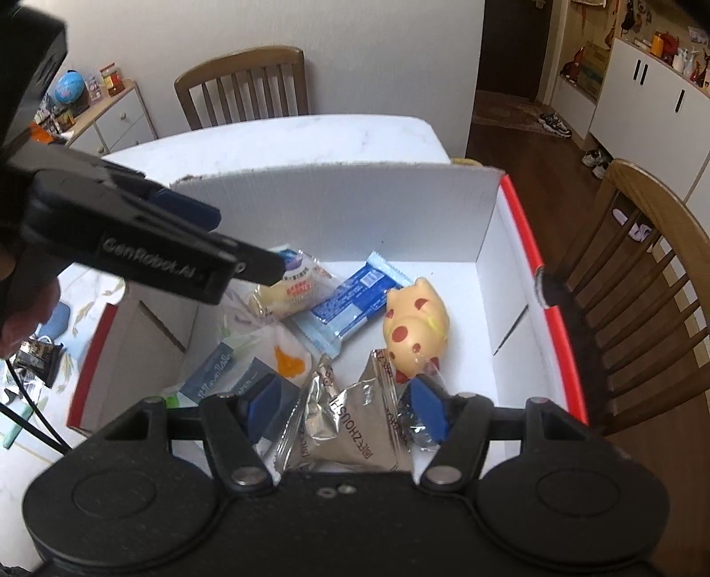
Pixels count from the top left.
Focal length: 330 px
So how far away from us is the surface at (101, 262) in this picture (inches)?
Approximately 3.3 inches.

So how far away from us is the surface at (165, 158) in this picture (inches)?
Approximately 19.1 inches.

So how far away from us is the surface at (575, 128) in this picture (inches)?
Approximately 71.4 inches.

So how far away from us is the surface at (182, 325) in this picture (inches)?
Approximately 10.6 inches.

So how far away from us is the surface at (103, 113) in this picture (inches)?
Approximately 30.0 inches.

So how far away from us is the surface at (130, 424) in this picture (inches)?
Approximately 2.7 inches.

